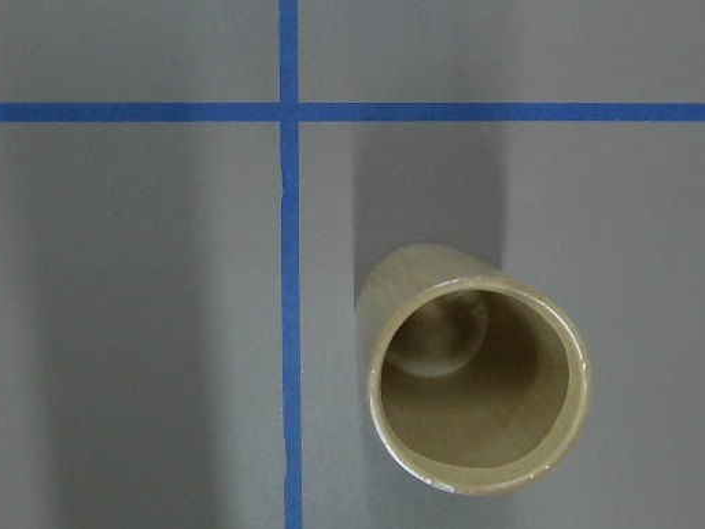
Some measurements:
the depth at the tan cup seen at (478, 367)?

335mm

Is the gap between the camera and the point at (161, 428) smaller than 240mm? True or false?

False

please estimate depth for the point at (281, 36)

329mm

Depth reading at the point at (303, 185)?

339mm

For this image, determine the depth of the point at (22, 214).

336mm

Could you tell me how far apart the tan cup seen at (478, 367) and the point at (161, 428) really are?

175mm

